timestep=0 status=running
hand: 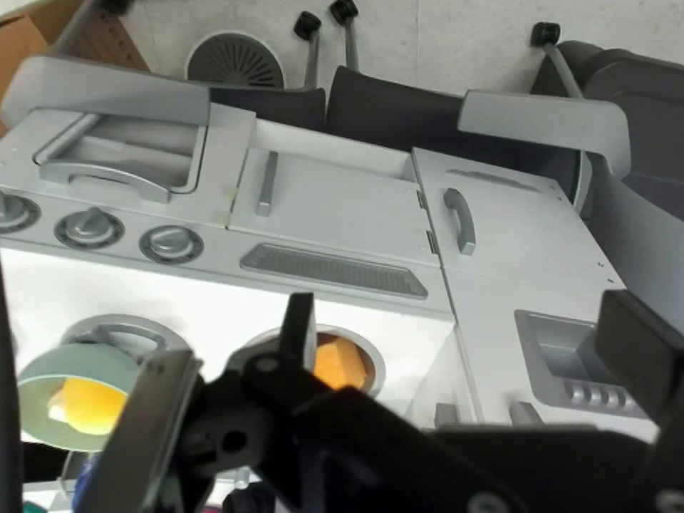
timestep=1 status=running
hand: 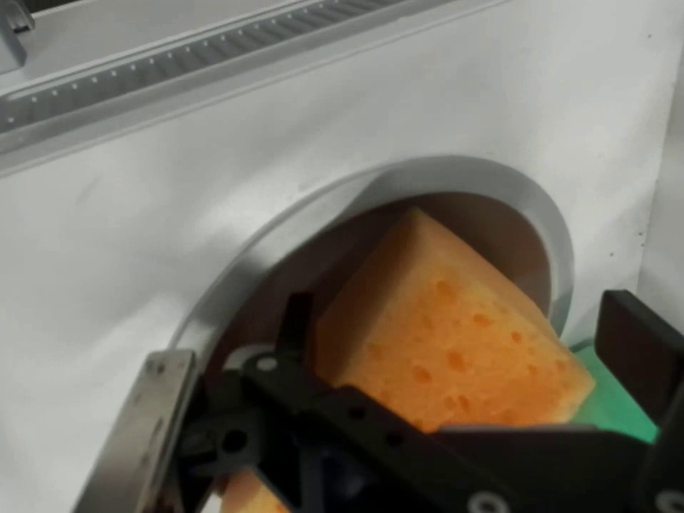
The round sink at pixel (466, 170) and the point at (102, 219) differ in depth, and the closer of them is the point at (102, 219).
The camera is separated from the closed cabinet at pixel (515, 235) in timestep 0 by 0.70 meters.
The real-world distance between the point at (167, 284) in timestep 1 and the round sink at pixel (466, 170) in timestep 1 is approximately 0.09 meters.
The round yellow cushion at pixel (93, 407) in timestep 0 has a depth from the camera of 0.45 meters.
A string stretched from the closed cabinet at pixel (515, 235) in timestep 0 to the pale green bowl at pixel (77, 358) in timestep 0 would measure 0.53 meters.
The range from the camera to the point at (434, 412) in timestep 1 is 0.13 meters.
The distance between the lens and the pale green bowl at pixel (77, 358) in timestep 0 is 0.46 meters.
